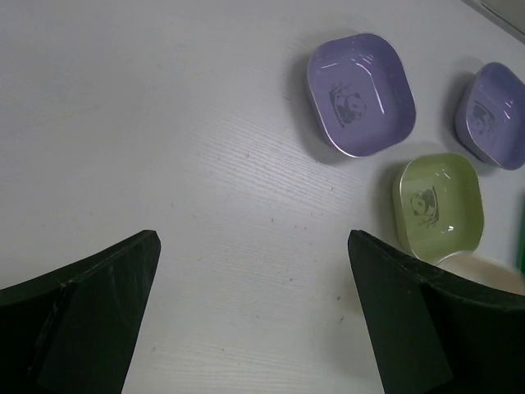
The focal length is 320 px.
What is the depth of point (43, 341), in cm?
7.3
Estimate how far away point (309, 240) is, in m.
0.387
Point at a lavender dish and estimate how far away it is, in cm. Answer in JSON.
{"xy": [362, 98], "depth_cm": 42.0}
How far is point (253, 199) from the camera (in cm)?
36.5
